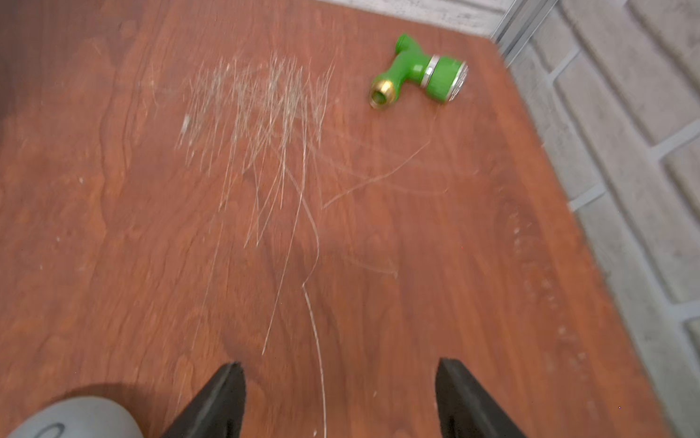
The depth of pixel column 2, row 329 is 153 mm.
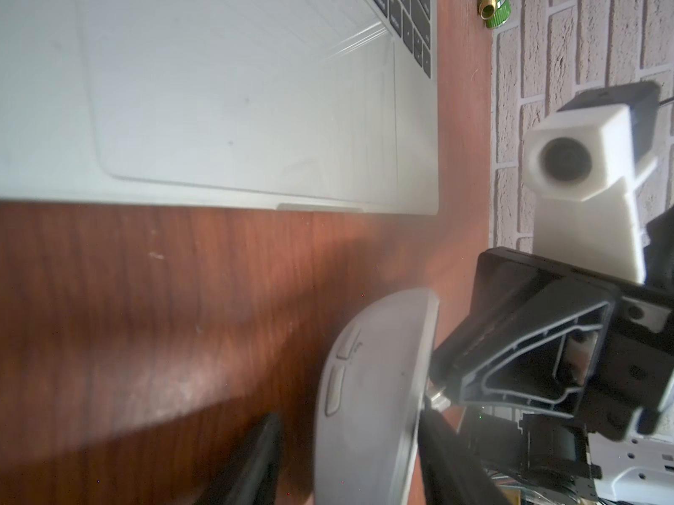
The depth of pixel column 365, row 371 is 91 mm.
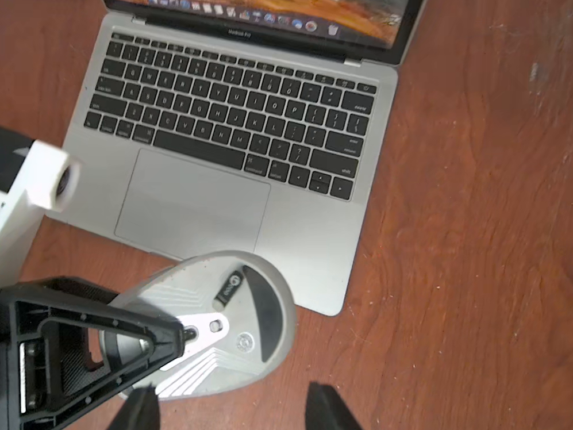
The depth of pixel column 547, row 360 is 348 mm.
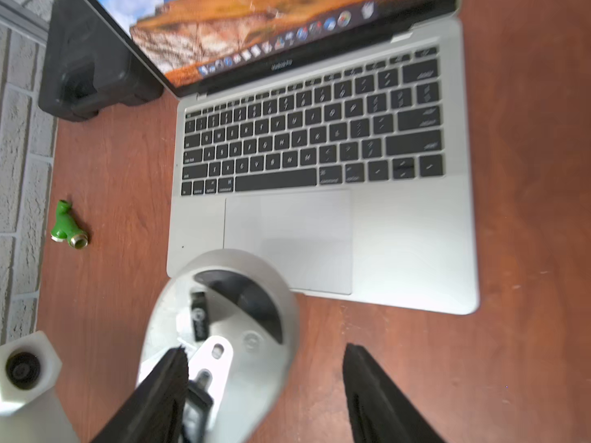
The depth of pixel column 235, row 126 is 299 mm.
